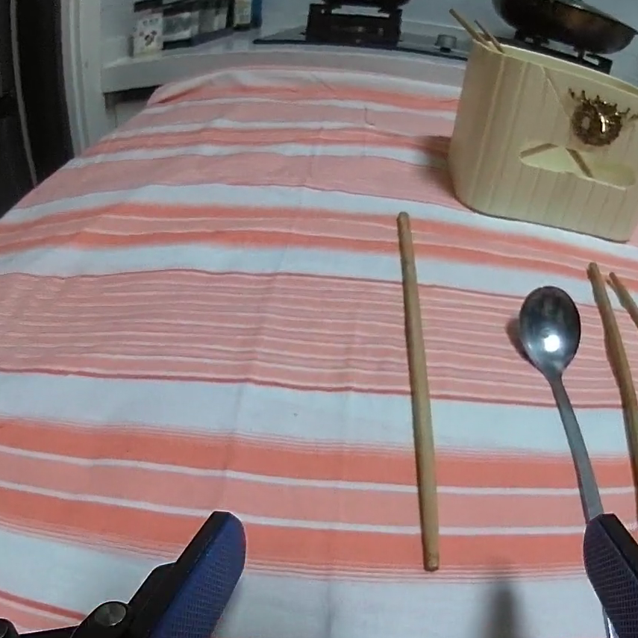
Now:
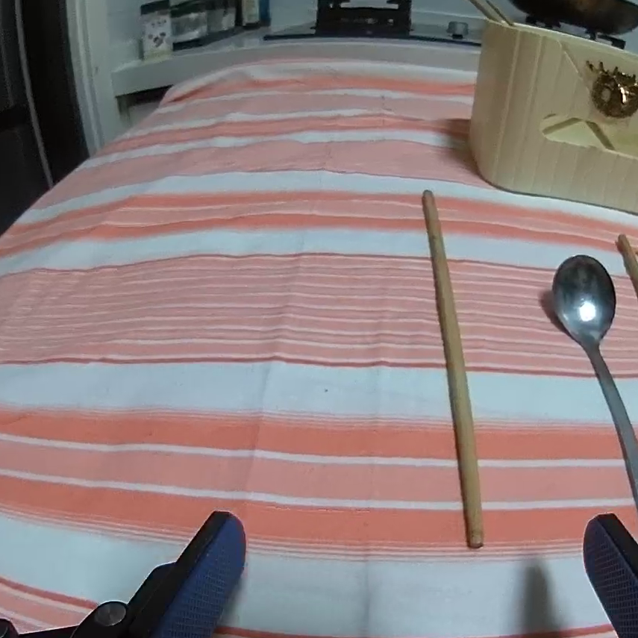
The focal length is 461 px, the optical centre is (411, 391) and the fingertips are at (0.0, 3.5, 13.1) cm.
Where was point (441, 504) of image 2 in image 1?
[401, 528]
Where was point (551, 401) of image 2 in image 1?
[511, 430]
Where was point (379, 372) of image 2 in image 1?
[347, 397]
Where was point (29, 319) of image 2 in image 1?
[10, 326]
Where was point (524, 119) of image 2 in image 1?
[503, 143]
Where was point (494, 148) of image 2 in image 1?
[472, 170]
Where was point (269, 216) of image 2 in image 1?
[249, 233]
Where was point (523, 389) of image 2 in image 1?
[484, 418]
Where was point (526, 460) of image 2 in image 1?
[483, 487]
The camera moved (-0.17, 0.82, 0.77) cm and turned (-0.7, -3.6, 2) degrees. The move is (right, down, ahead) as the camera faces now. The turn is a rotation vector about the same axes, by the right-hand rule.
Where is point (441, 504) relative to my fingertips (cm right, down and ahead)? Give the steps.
In image 1: (401, 528)
Lens distortion: too large to triangulate
Estimated depth ≈ 14.0 cm
Right of the camera = (x - centre x) × depth / focal length = (441 - 411) × 14.0 / 461 = 0.9 cm
Down from the camera = (y - centre y) × depth / focal length = (504 - 391) × 14.0 / 461 = 3.4 cm
From the fingertips = (right, down, depth) - fingertips = (0.9, 3.4, 14.0) - (0.0, 3.5, 13.1) = (0.9, -0.1, 0.9) cm
If I closed now, would that point be between the fingertips? maybe
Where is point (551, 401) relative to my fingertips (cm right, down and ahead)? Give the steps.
In image 1: (511, 430)
Lens distortion: small
Without the rotation = (511, 430) rotated by (0.7, 3.6, -2) degrees = (543, 421)
Shift in y = 421 - 401 = 20 px
Pixels from centre = 421 - 391 = 30 px
Depth = (focal length × move down - pixels from centre × move ahead) / shift = (461 × 0.82 - 30 × 0.77) / 20 = (378.02 - 23.1) / 20 = 354.92 / 20 = 17.7 cm
Right of the camera ≈ 5.6 cm
Down from the camera ≈ 0.4 cm
From the fingertips = (right, down, depth) - fingertips = (5.6, 0.4, 17.7) - (0.0, 3.5, 13.1) = (5.6, -3.1, 4.6) cm
If I closed now, would that point be between the fingertips? no
